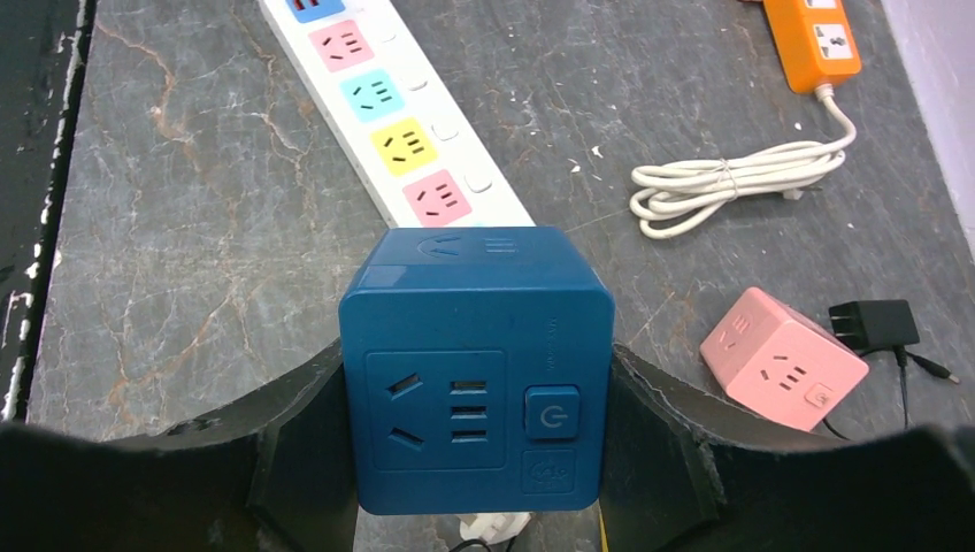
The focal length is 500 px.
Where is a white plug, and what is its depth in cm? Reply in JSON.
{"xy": [496, 528], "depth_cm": 27.2}
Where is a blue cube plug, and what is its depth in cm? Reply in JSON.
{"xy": [478, 309], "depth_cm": 10.3}
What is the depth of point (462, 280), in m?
0.107
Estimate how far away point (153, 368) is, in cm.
27.8
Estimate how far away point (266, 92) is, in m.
0.339
